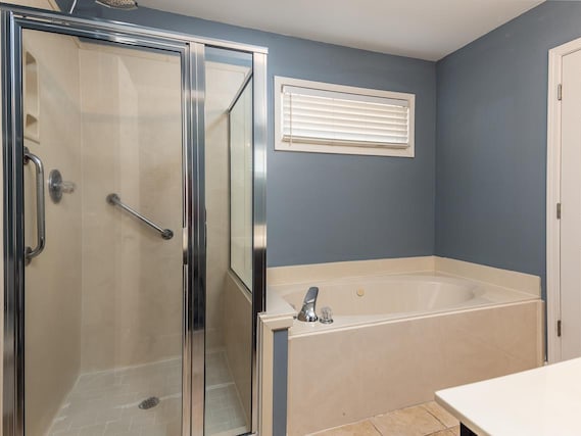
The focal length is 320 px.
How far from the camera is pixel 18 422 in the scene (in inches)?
48.8

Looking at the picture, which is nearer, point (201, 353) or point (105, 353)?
point (201, 353)

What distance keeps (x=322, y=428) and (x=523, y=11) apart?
277 centimetres

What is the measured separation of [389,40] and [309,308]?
6.83 feet

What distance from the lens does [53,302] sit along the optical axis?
157cm

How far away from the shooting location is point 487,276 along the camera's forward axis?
2352 millimetres

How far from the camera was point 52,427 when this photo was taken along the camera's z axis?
155 cm

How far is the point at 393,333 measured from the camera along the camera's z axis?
168 centimetres

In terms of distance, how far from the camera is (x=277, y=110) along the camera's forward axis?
2356 mm

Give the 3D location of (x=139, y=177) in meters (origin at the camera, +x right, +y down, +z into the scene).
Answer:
(-0.89, -0.24, 1.88)

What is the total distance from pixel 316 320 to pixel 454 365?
2.80 feet

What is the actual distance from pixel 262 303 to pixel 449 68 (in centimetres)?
249

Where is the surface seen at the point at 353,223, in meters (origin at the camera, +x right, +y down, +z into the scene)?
(0.52, 0.04, 2.62)

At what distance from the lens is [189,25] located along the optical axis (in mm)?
2154

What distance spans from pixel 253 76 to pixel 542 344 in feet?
7.67

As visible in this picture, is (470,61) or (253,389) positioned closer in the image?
(253,389)

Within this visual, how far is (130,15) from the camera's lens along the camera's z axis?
204 cm

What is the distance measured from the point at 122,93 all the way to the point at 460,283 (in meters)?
2.63

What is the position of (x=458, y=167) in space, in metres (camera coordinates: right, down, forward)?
(1.38, -0.41, 2.60)

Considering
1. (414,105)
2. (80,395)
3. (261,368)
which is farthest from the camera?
(414,105)

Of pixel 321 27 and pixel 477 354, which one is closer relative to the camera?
pixel 477 354

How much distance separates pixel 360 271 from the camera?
2636mm

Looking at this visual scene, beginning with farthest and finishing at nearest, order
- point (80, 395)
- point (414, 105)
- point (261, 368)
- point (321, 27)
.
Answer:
point (414, 105) → point (321, 27) → point (80, 395) → point (261, 368)
